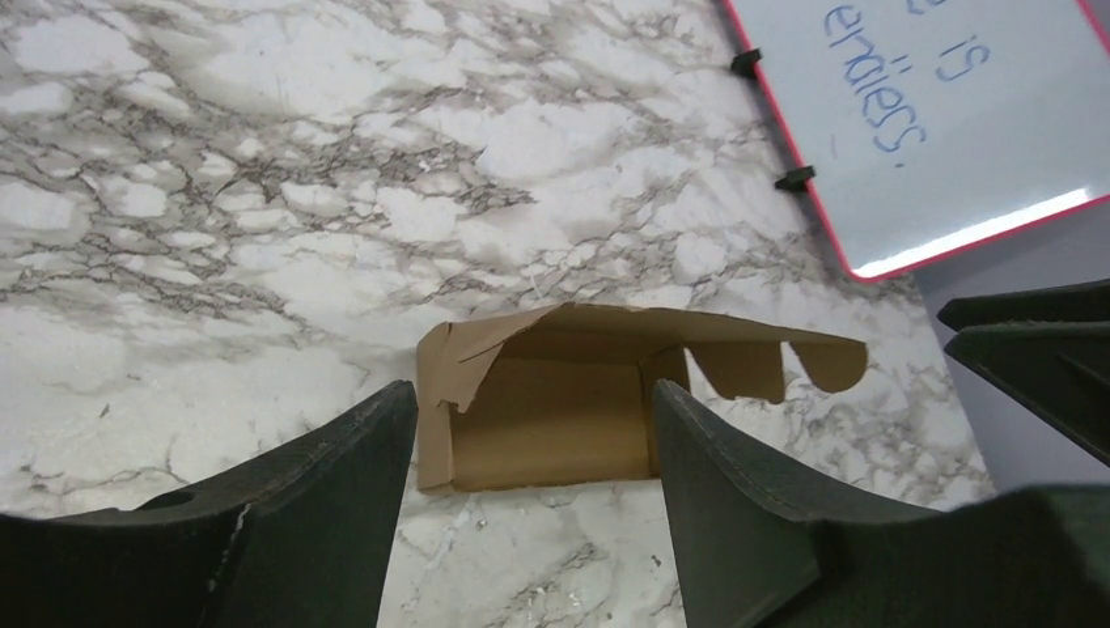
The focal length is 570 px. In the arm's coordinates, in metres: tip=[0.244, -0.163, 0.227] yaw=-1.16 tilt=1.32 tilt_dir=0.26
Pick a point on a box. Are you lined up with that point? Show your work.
Box: pixel (537, 378)
Where the gripper would land if it went straight down: (358, 485)
Error right in the picture ≈ 0.111 m
Error up in the picture ≈ 0.078 m
Picture right, in the arm's axes = (cos(yaw), sin(yaw)) = (cos(-1.16), sin(-1.16)) = (0.399, -0.917)
Picture up, in the arm's axes = (-sin(yaw), cos(yaw)) = (0.917, 0.399)
Move = error right × picture right + error up × picture up = 0.111 × (0.399, -0.917) + 0.078 × (0.917, 0.399) = (0.116, -0.071) m
Goal = tip + move = (0.244, -0.163) + (0.116, -0.071) = (0.360, -0.234) m
Distance to move = √(0.116² + (-0.071)²) = 0.136 m
Lined up (within 0.02 m)? 0.136 ≥ 0.02, so no
